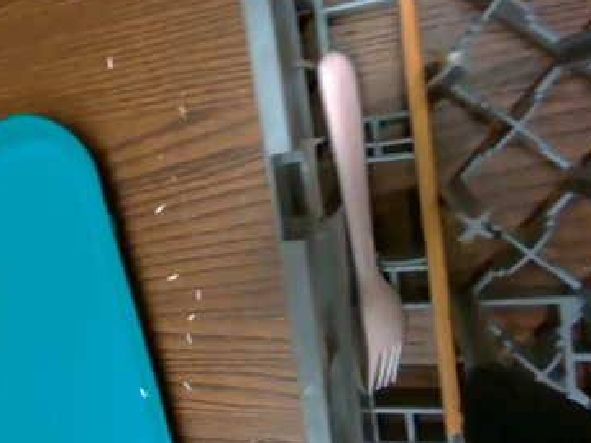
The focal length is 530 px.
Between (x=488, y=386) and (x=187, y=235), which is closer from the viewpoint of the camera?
(x=488, y=386)

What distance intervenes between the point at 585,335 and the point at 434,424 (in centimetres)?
8.0

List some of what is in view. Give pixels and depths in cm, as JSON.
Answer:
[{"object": "thin wooden chopstick", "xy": [426, 196], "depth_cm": 23.8}, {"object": "white plastic fork", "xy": [360, 228], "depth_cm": 25.0}]

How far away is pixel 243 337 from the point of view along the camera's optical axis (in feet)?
0.991

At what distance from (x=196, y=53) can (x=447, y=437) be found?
0.755ft

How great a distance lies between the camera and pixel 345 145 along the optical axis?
0.240m

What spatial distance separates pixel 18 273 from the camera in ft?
1.052

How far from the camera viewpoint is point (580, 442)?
74 mm

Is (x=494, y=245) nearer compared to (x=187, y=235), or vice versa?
(x=494, y=245)

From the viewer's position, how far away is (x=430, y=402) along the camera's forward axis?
276 mm

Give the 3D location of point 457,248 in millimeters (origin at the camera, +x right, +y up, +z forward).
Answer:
(76, -12, 270)

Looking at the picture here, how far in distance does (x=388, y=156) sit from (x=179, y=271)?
5.21 inches

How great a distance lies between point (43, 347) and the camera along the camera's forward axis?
0.327 meters

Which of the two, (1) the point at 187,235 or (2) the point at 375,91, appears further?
(1) the point at 187,235

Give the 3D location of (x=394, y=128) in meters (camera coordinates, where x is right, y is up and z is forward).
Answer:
(0.045, 0.044, 0.257)

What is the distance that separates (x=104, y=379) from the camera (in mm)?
322

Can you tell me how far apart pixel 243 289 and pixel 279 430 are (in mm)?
84

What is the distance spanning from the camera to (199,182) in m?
0.290
